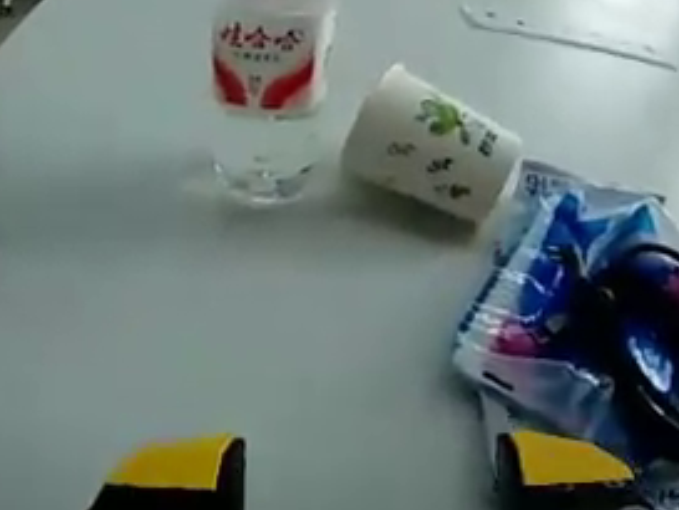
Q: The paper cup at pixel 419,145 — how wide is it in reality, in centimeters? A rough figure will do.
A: 6 cm
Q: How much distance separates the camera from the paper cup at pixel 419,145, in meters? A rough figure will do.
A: 0.26 m
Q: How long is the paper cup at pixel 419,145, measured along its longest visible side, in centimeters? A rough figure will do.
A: 8 cm
